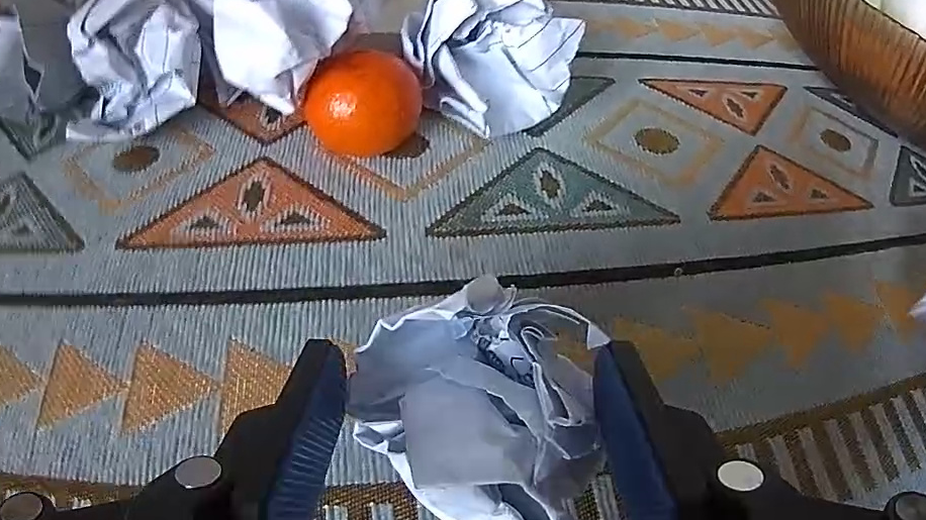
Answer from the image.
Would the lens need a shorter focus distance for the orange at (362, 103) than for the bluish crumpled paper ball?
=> no
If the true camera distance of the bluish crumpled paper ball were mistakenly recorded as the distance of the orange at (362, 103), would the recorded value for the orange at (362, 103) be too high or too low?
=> too low
